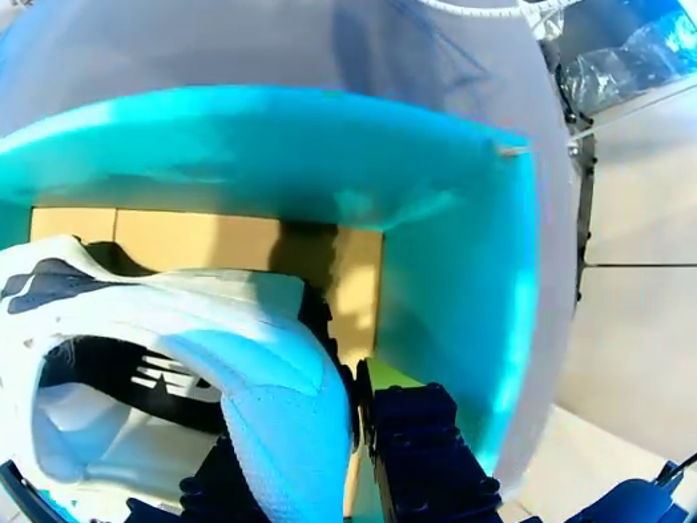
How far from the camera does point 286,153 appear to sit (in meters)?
0.079

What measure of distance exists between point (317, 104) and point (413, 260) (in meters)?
0.101

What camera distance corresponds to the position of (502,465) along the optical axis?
231 millimetres

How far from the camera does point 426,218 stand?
0.128m

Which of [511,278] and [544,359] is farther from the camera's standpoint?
[544,359]

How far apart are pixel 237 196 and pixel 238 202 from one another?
0.57 inches

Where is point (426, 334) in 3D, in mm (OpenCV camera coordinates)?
(35, 33, 121)

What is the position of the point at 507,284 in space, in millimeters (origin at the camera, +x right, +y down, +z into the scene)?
(45, 7, 70)

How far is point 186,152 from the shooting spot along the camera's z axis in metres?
0.075

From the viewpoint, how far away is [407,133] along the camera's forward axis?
0.063 meters

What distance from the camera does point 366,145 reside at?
0.233 feet

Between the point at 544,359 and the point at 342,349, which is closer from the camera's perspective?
the point at 342,349

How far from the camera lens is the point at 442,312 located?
0.356ft

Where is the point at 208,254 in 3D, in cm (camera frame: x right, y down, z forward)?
(-9.8, -0.4, 18.0)

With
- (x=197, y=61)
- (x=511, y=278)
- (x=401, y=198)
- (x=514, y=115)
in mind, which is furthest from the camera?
(x=514, y=115)

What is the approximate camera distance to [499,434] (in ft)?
0.217

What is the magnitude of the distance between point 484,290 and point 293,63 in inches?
8.95

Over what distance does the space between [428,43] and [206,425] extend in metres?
0.395

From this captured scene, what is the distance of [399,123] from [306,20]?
0.798ft

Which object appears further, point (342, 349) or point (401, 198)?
point (342, 349)

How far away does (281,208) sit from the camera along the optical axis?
15.2 cm

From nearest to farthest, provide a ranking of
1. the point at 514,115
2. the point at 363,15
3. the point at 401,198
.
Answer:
the point at 401,198, the point at 363,15, the point at 514,115

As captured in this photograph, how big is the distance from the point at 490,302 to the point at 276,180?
3.51 inches
